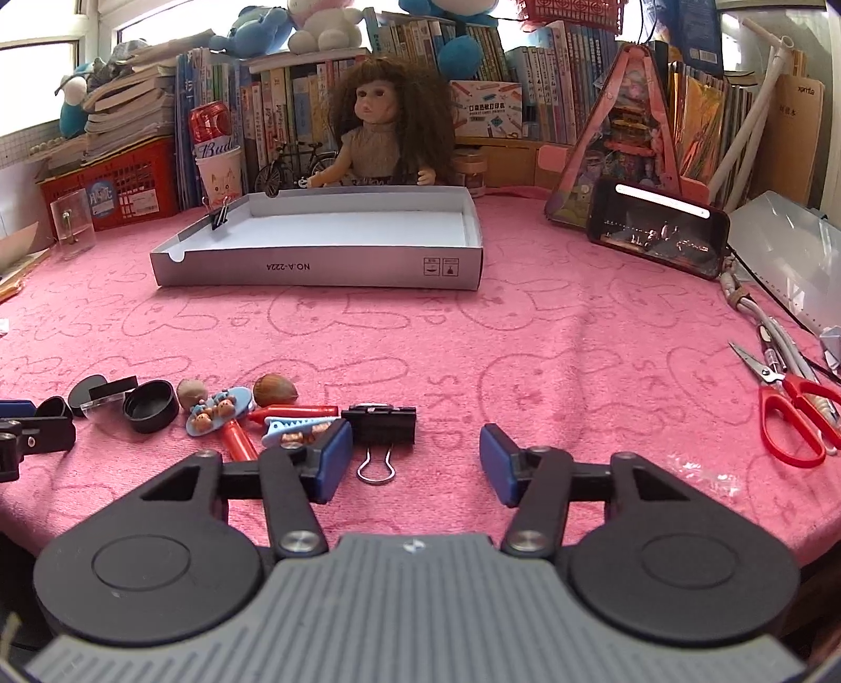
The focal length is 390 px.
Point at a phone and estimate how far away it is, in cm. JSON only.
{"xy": [660, 231], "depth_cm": 36.2}
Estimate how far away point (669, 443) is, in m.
0.165
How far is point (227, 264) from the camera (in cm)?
30.0
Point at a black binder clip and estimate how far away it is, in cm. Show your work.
Pixel: (380, 424)
Endpoints: (378, 403), (378, 485)
Apparent size = 485 - 403 = 82 px
Physical size ≈ 3.6 cm
Depth = focal length × physical size / apparent size = 390 × 3.6 / 82 = 17.1 cm
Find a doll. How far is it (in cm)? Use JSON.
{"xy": [387, 126], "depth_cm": 49.1}
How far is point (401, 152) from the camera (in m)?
0.503
